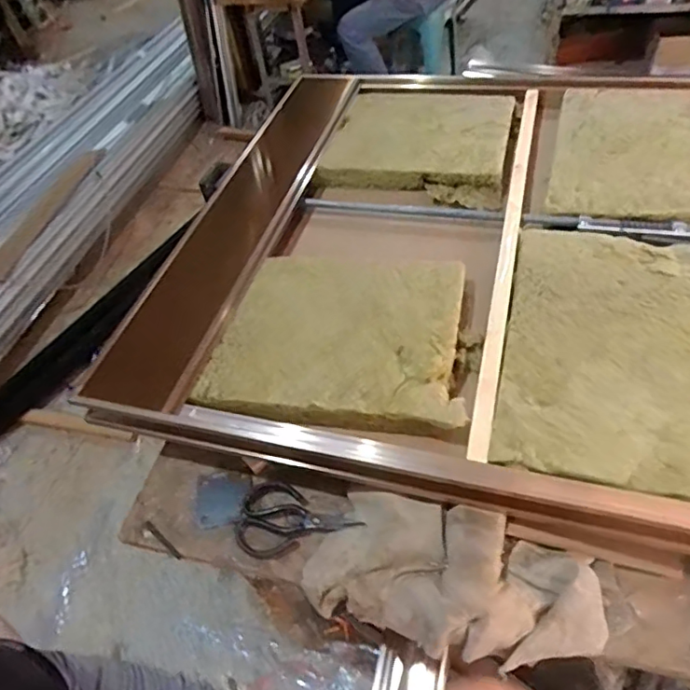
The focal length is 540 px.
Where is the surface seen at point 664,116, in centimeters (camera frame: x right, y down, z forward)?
(62.9, -45.1, 106.8)

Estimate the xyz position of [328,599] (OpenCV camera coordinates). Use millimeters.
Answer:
(-21, 328, 700)

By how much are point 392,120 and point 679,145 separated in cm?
56.4

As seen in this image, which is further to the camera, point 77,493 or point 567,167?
point 77,493

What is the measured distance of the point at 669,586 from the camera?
25.76 inches

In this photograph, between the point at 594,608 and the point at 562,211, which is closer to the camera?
the point at 594,608

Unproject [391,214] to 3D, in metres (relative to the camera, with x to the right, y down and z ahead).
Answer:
(0.090, -0.255, 1.062)

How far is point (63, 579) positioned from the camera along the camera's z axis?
1685mm

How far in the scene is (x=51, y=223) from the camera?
8.460ft

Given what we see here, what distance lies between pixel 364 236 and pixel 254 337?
0.32 meters

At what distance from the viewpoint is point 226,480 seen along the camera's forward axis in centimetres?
82.5

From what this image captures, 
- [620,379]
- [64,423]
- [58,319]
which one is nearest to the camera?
[620,379]

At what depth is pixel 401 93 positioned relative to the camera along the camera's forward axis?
130.6cm

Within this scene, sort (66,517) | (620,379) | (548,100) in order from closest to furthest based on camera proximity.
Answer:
(620,379), (548,100), (66,517)

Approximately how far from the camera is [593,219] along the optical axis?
0.93 m

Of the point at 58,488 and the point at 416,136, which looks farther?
the point at 58,488

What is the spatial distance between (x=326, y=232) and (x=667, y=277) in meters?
0.57

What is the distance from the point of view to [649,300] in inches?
31.06

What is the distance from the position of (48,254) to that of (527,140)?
2.22m

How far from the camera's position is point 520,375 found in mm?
725

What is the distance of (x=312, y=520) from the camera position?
749 millimetres

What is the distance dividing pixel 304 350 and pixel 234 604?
1.07 meters

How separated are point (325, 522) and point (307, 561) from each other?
5.6 cm
